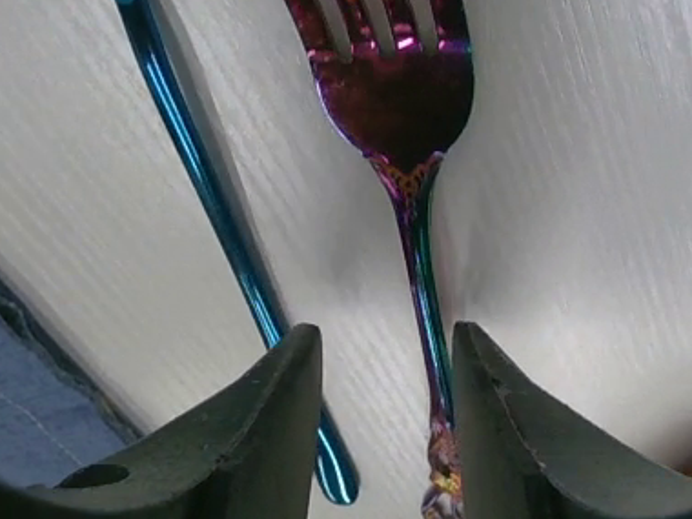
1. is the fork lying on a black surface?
no, the surface is pale, whitish
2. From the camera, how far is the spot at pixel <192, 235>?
5.9in
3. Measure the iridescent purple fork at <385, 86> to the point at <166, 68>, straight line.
1.5in
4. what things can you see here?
a fork, a shiny blue handle, some denim-like fabric, gripper fingers and a pale surface
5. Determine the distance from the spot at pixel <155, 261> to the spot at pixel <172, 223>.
0.5in
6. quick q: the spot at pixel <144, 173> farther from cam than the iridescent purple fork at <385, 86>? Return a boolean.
true
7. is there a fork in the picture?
yes, there is
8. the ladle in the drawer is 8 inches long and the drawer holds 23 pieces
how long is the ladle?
8 inches
